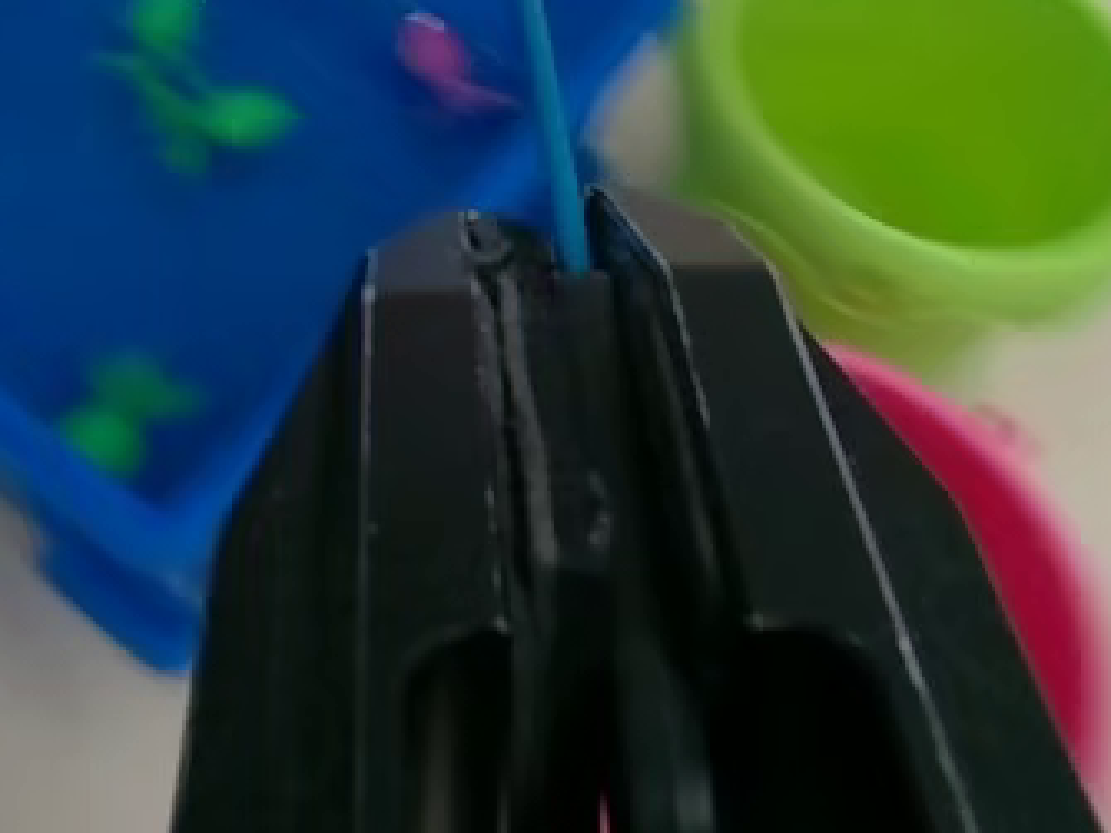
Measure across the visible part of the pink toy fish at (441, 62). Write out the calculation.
True size: about 3.4 cm
Edges: (402, 22), (488, 109)
Apparent size = sqrt((488 - 402)^2 + (109 - 22)^2) = 122 px
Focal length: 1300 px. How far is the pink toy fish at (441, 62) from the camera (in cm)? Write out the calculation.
Depth = focal length * true size / apparent size = 1300 * 3.4 / 122 = 36.2 cm
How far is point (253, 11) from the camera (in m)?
0.36
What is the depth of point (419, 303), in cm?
7.3
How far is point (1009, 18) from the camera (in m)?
0.32
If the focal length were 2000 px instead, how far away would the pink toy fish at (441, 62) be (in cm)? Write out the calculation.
Depth = focal length * true size / apparent size = 2000 * 3.4 / 122 = 55.7 cm
